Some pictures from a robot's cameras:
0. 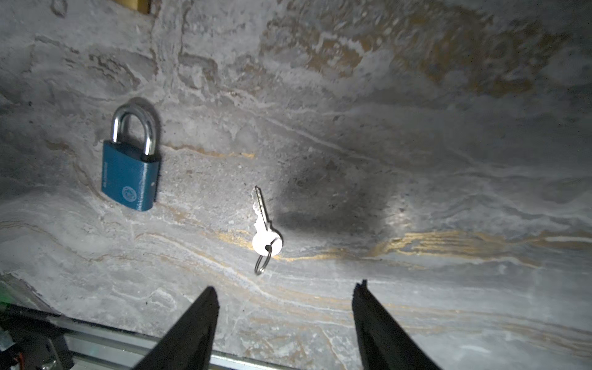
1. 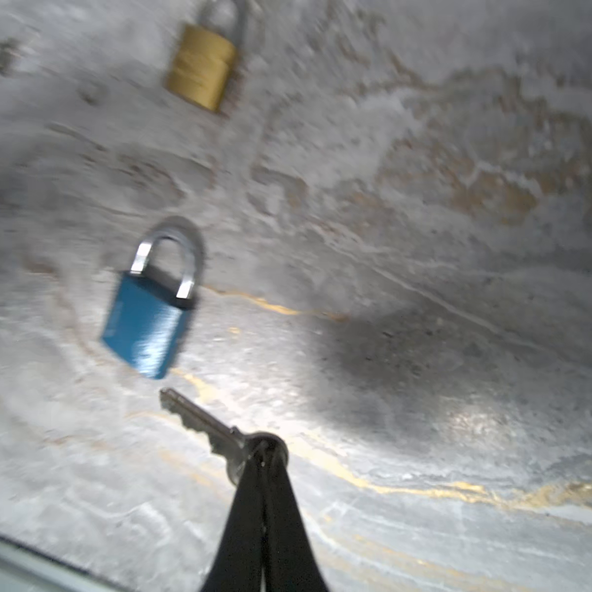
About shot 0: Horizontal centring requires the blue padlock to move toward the right.
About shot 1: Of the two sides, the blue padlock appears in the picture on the left.
